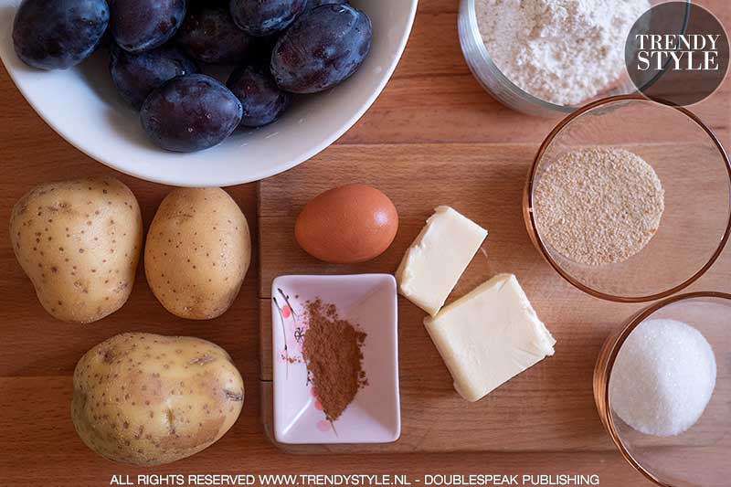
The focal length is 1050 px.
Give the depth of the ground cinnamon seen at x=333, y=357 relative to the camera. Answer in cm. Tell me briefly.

Estimated at 60.7 cm.

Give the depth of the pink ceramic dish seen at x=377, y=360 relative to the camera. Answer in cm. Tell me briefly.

Estimated at 60.3 cm.

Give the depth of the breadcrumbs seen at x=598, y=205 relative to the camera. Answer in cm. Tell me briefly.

Estimated at 61.0 cm.

